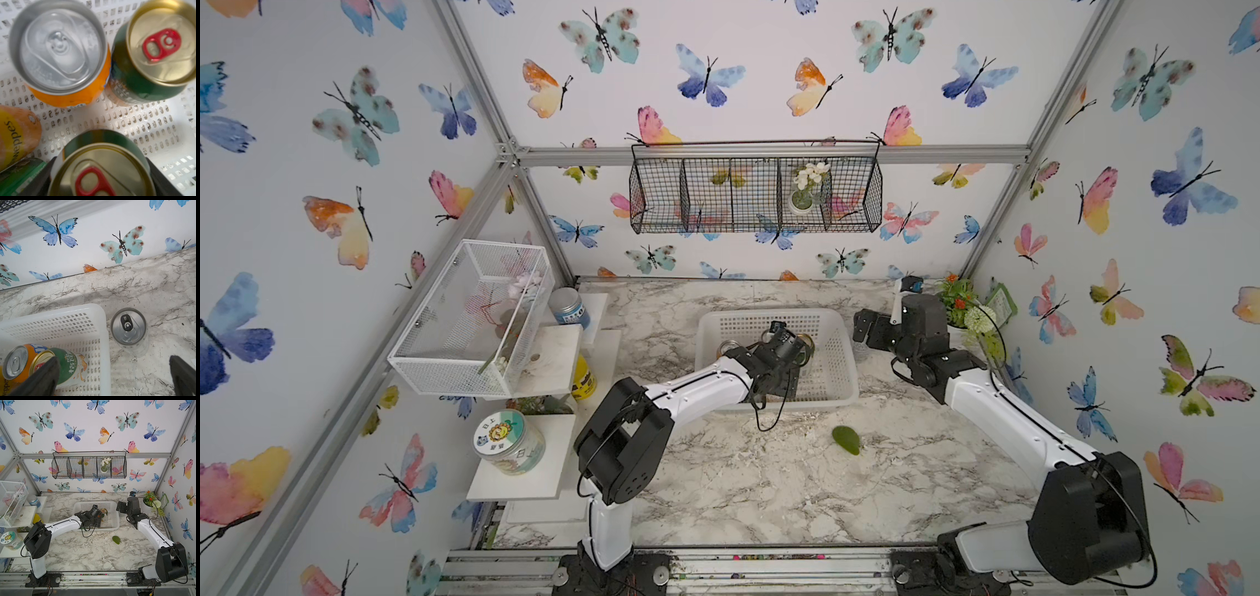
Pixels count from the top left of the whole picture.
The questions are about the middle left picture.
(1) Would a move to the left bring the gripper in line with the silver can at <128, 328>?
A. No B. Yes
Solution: A
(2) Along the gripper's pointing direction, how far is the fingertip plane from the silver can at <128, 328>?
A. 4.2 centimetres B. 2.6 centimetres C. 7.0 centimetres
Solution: C
